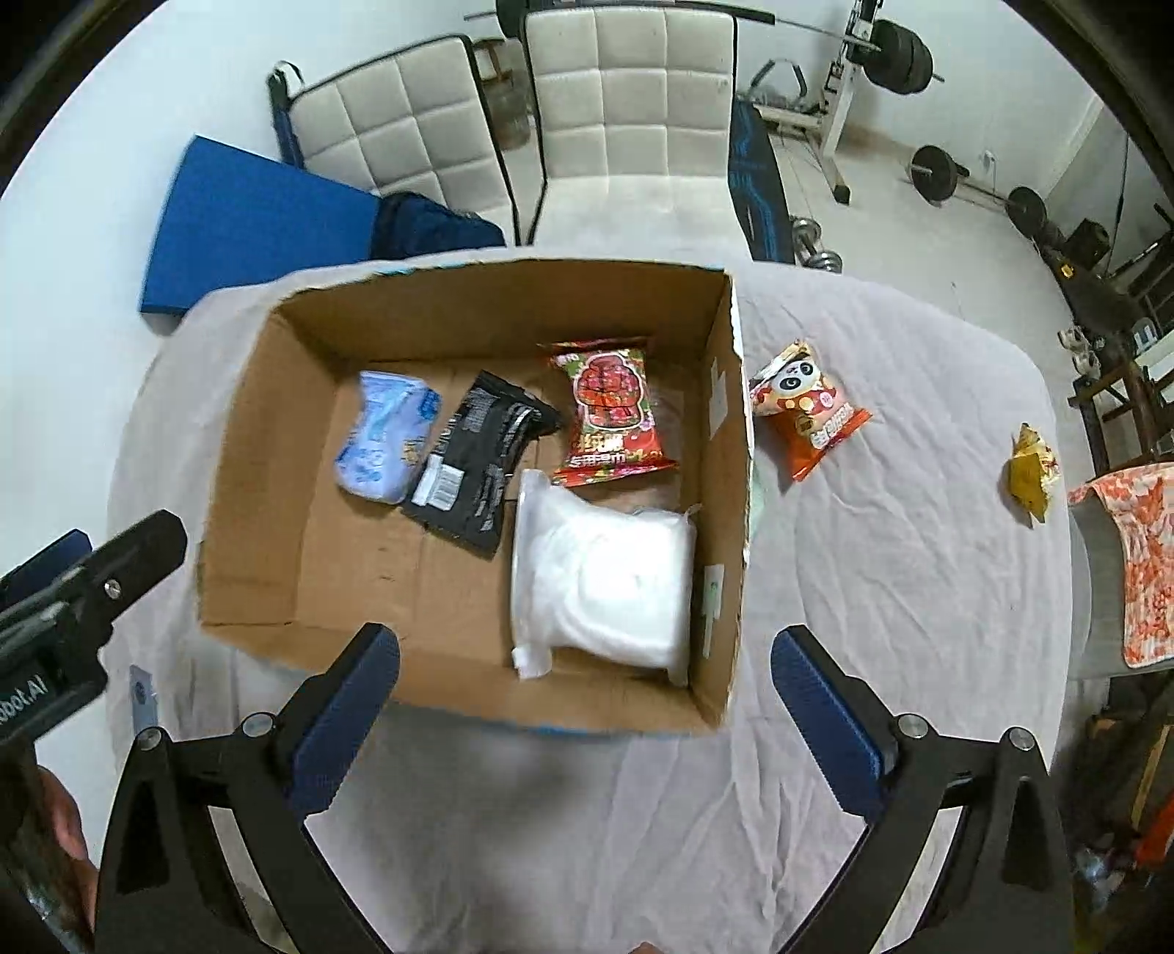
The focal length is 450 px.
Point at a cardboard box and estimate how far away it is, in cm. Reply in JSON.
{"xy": [250, 470], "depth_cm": 27.2}
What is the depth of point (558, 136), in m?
0.701
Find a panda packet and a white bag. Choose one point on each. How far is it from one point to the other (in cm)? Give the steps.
Panda packet: at (808, 415), depth ≈ 28.0 cm
White bag: at (606, 580), depth ≈ 24.6 cm
Offset across the image ≈ 17.4 cm
Depth offset = 28.0 − 24.6 = 3.4 cm
Total distance = √(offset across the image² + depth offset²) = √(17.4² + 3.4²) = 17.7 cm
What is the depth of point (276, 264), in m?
0.530
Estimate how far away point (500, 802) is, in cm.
27.1
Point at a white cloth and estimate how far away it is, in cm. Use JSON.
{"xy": [881, 588], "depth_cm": 28.6}
